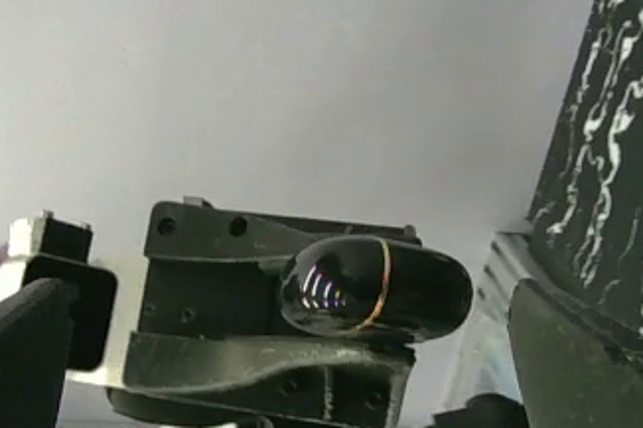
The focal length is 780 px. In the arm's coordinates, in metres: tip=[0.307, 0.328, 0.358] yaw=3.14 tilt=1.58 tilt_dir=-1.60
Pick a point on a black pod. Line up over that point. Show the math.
Black pod: at (346, 285)
Where the gripper would land: right of the image
Error right in the image: about -0.024 m
Error up in the image: about 0.019 m
Image right, in the arm's axes = (cos(yaw), sin(yaw)) = (cos(3.14), sin(3.14)) = (-1.000, 0.002)
Image up, in the arm's axes = (-sin(yaw), cos(yaw)) = (-0.002, -1.000)
Move = error right * image right + error up * image up = -0.024 * (-1.000, 0.002) + 0.019 * (-0.002, -1.000) = (0.024, -0.019) m
Goal = tip + move = (0.307, 0.328) + (0.024, -0.019) = (0.331, 0.309) m
Length of the move = sqrt(0.024^2 + (-0.019)^2) = 0.031 m
Lined up to begin with (within 0.02 m)? 0.031 >= 0.02, so no
